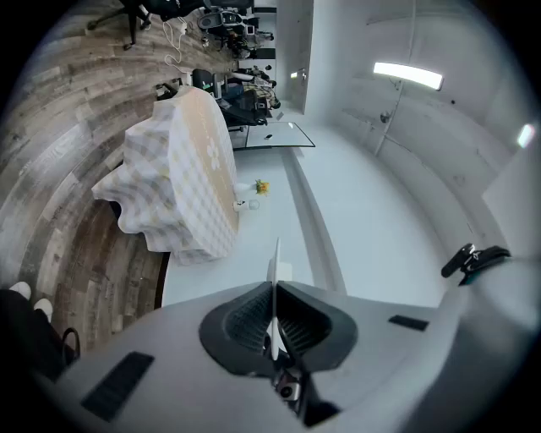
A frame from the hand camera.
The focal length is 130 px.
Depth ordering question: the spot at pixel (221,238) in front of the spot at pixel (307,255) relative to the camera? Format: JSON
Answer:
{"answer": true}
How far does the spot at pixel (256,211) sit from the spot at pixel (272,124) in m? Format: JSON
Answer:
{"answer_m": 1.84}
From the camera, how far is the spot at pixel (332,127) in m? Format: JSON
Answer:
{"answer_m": 2.67}
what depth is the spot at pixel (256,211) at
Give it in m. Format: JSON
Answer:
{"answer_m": 1.25}
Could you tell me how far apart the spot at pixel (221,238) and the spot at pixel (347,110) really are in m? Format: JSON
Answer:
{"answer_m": 3.89}
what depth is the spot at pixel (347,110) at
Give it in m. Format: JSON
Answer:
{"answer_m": 2.35}
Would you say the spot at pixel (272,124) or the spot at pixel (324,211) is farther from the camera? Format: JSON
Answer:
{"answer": "spot at pixel (272,124)"}
